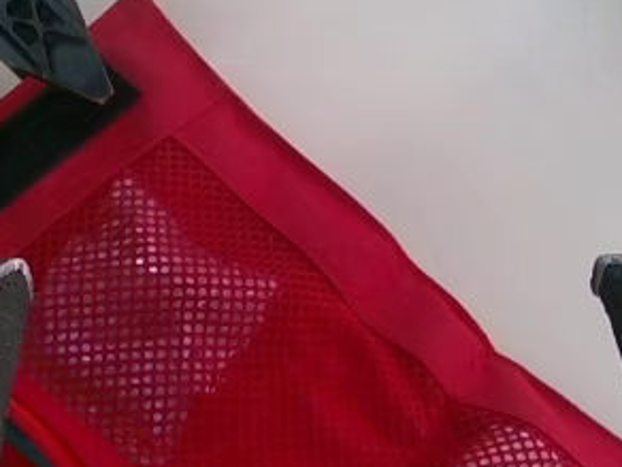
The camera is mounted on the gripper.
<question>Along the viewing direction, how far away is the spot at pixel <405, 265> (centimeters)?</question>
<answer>about 31.8 cm</answer>
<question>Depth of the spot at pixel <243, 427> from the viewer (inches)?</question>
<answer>about 10.5 in</answer>
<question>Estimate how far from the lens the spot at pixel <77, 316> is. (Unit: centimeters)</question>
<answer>about 26.8 cm</answer>
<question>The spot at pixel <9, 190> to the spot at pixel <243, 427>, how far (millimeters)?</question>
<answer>about 118 mm</answer>
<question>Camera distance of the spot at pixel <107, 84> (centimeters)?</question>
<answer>about 28.8 cm</answer>
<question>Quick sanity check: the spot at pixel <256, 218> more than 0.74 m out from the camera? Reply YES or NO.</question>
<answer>NO</answer>
